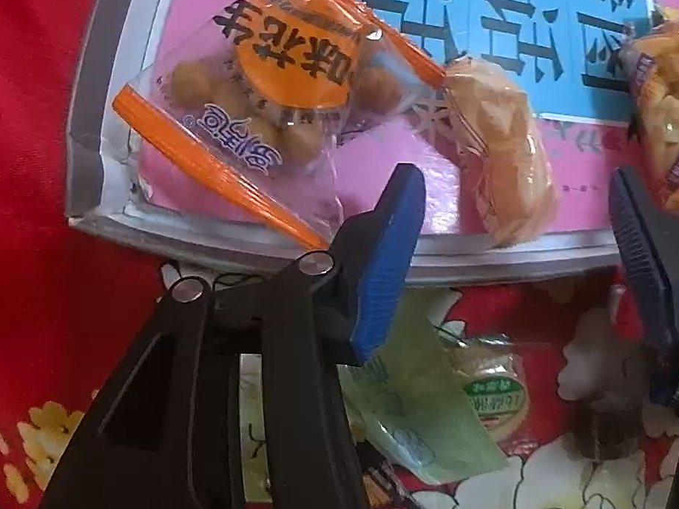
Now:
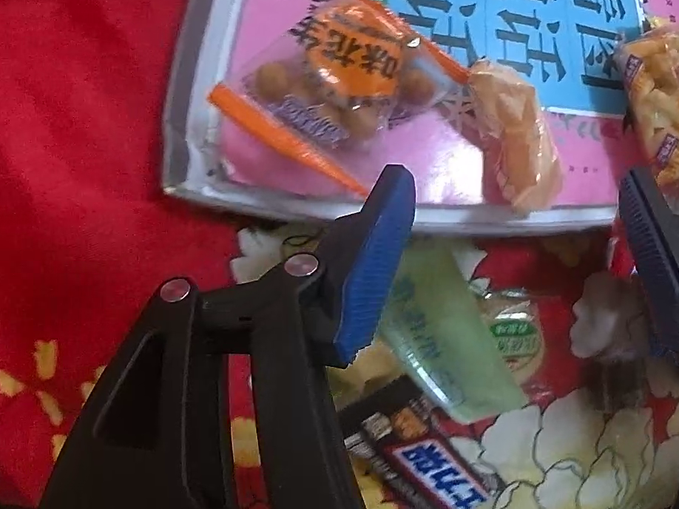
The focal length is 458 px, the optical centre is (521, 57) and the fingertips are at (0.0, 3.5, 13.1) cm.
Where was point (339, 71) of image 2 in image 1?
[274, 73]
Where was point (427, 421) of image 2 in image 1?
[391, 490]
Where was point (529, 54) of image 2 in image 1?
[520, 48]
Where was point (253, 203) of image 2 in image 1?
[183, 229]
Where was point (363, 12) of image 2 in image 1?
out of view
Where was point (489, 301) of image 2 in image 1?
[464, 351]
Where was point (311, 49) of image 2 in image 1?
[239, 44]
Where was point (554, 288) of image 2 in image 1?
[542, 334]
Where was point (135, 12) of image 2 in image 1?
out of view
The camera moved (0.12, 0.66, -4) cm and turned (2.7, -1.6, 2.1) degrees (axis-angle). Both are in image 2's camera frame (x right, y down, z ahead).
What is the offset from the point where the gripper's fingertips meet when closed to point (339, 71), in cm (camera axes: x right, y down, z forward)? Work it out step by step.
In image 1: (274, 73)
Lens distortion: too large to triangulate
Depth by eye ≈ 14.4 cm
Right of the camera ≈ -6.0 cm
Down from the camera ≈ 0.5 cm
From the fingertips = (right, down, depth) - fingertips = (-6.0, 0.5, 14.4) - (0.0, 3.5, 13.1) = (-6.0, -3.0, 1.3) cm
Would closing now pinch that exact spot? no
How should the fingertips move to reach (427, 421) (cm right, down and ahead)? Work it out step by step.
In image 1: (391, 490)
Lens distortion: too large to triangulate
Depth by eye ≈ 12.0 cm
Right of the camera ≈ -3.3 cm
Down from the camera ≈ 12.7 cm
From the fingertips = (right, down, depth) - fingertips = (-3.3, 12.7, 12.0) - (0.0, 3.5, 13.1) = (-3.3, 9.2, -1.1) cm
Would closing now pinch that exact spot? no
